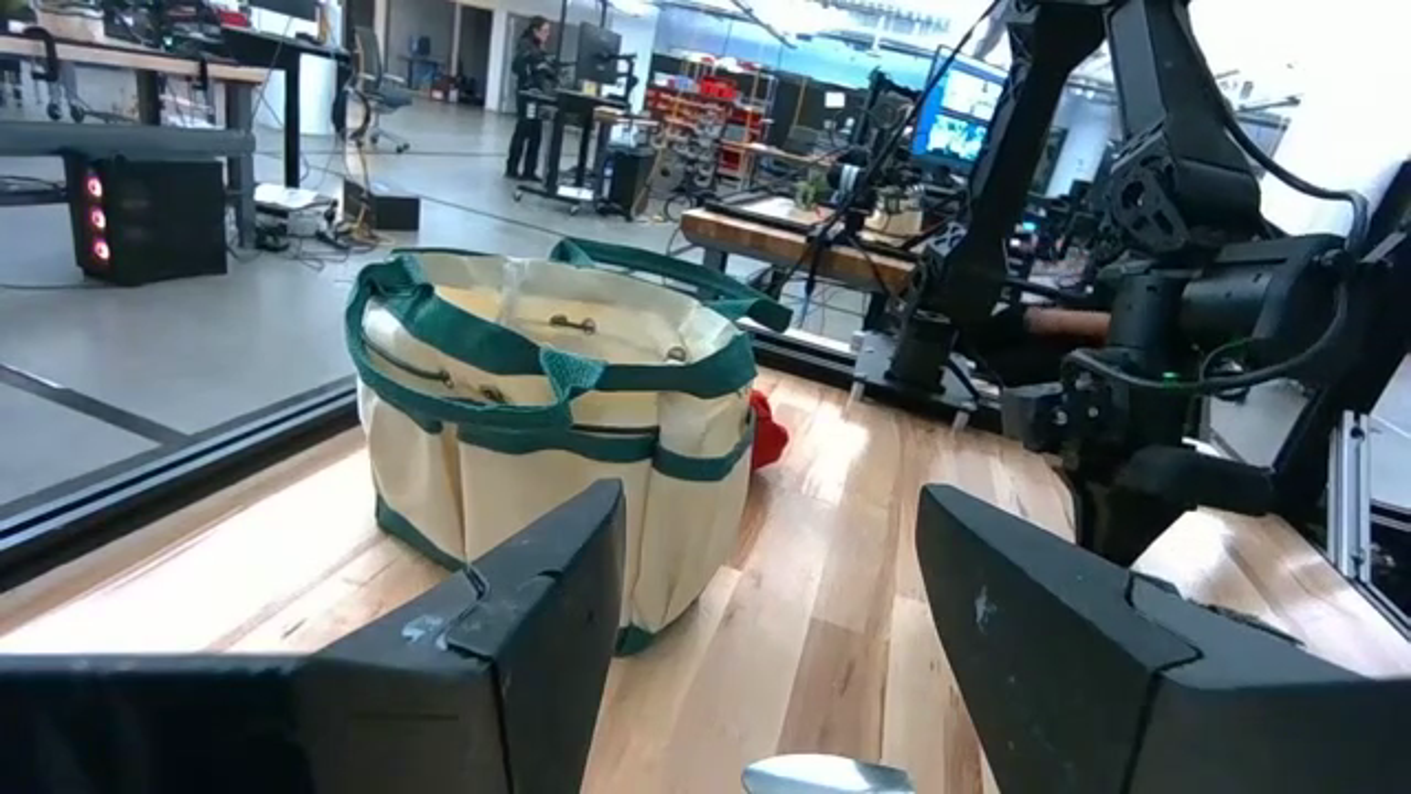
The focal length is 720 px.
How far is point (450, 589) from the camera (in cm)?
7.1
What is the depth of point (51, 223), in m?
3.206
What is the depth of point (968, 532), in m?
0.089
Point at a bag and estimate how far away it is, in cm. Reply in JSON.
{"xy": [552, 420], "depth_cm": 28.0}
